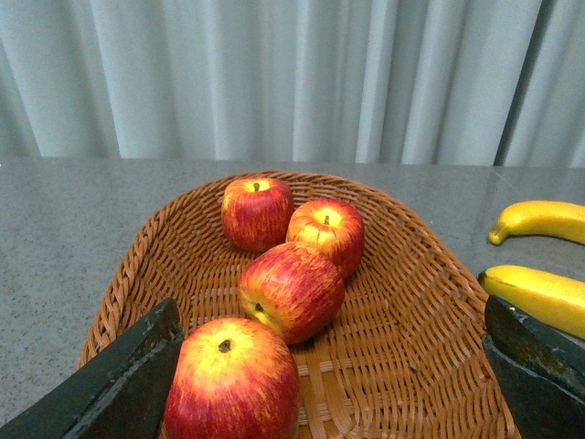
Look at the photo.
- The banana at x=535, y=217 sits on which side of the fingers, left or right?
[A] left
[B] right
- B
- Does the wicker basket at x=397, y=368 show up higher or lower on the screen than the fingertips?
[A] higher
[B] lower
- B
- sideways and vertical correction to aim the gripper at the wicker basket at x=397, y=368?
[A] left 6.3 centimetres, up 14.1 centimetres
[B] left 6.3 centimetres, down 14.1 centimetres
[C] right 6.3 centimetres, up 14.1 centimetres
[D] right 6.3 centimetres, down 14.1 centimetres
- D
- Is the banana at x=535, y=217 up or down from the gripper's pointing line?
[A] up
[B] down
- B
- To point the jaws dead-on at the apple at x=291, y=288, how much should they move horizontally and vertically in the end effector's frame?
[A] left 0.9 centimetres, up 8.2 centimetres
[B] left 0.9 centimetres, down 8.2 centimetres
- B
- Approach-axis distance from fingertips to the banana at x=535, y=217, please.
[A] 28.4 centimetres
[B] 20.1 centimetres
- A
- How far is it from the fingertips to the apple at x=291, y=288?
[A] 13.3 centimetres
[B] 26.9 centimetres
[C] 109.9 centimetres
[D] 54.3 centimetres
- A
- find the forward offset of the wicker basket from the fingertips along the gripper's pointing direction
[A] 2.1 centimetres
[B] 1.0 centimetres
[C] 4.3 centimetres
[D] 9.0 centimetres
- D
